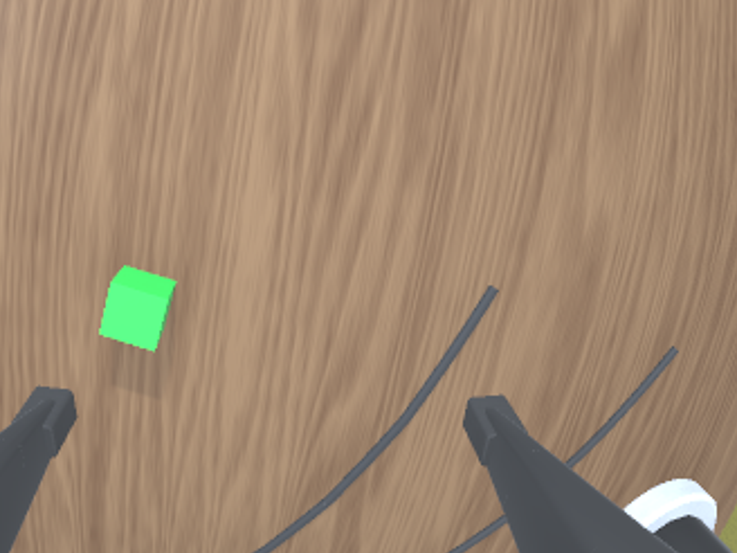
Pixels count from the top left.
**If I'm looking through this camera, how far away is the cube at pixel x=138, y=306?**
197 millimetres or so.

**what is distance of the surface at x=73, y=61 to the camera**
186 millimetres, roughly.

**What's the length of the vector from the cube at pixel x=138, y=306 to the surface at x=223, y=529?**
133 millimetres or so.

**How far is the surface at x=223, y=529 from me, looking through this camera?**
The camera is 261 millimetres from the surface at x=223, y=529.

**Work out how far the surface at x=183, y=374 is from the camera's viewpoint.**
The camera is 232 millimetres from the surface at x=183, y=374.

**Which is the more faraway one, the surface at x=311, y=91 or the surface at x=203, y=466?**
The surface at x=203, y=466 lies farther out.

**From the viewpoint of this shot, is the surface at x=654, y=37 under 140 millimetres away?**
Nope

